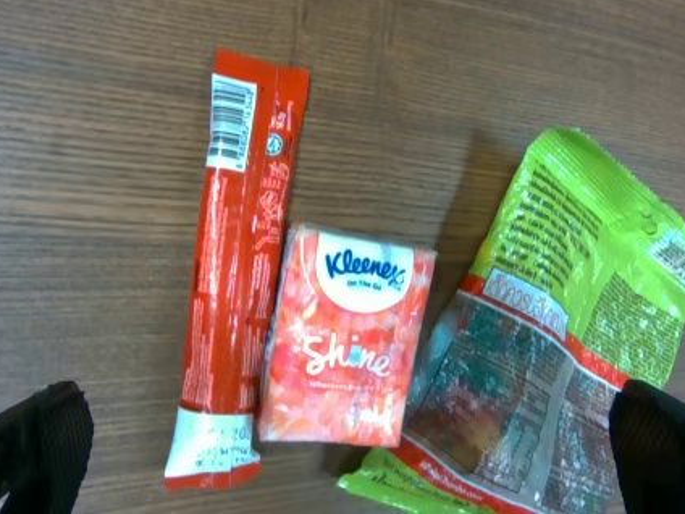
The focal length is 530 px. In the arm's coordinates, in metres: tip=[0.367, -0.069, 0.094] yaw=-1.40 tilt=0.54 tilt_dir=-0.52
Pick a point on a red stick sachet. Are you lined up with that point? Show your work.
Red stick sachet: pixel (236, 256)
Where the gripper would land: (254, 307)
Error right in the picture ≈ -0.006 m
Error up in the picture ≈ 0.018 m
Picture right, in the arm's axes = (cos(yaw), sin(yaw)) = (cos(-1.40), sin(-1.40)) = (0.170, -0.985)
Picture up, in the arm's axes = (-sin(yaw), cos(yaw)) = (0.985, 0.170)
Move = error right × picture right + error up × picture up = -0.006 × (0.170, -0.985) + 0.018 × (0.985, 0.170) = (0.017, 0.009) m
Target = tip + move = (0.367, -0.069) + (0.017, 0.009) = (0.384, -0.060) m
Distance to move = √(0.017² + 0.009²) = 0.019 m
Lined up (within 0.02 m)? 0.019 < 0.02, so yes
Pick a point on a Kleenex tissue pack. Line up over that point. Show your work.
Kleenex tissue pack: pixel (351, 335)
Where the gripper would land: (254, 307)
Error right in the picture ≈ 0.030 m
Error up in the picture ≈ -0.008 m
Picture right, in the arm's axes = (cos(yaw), sin(yaw)) = (cos(-1.40), sin(-1.40)) = (0.170, -0.985)
Picture up, in the arm's axes = (-sin(yaw), cos(yaw)) = (0.985, 0.170)
Move = error right × picture right + error up × picture up = 0.030 × (0.170, -0.985) + (-0.008) × (0.985, 0.170) = (-0.003, -0.031) m
Target = tip + move = (0.367, -0.069) + (-0.003, -0.031) = (0.364, -0.100) m
Distance to move = √((-0.003)² + (-0.031)²) = 0.031 m
Lined up before the move (within 0.02 m)? 0.031 ≥ 0.02, so no
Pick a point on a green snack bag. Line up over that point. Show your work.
Green snack bag: pixel (564, 335)
Where the gripper would land: (254, 307)
Error right in the picture ≈ 0.131 m
Error up in the picture ≈ -0.018 m
Picture right, in the arm's axes = (cos(yaw), sin(yaw)) = (cos(-1.40), sin(-1.40)) = (0.170, -0.985)
Picture up, in the arm's axes = (-sin(yaw), cos(yaw)) = (0.985, 0.170)
Move = error right × picture right + error up × picture up = 0.131 × (0.170, -0.985) + (-0.018) × (0.985, 0.170) = (0.005, -0.132) m
Target = tip + move = (0.367, -0.069) + (0.005, -0.132) = (0.372, -0.201) m
Distance to move = √(0.005² + (-0.132)²) = 0.132 m
Lined up before the move (within 0.02 m)? 0.132 ≥ 0.02, so no
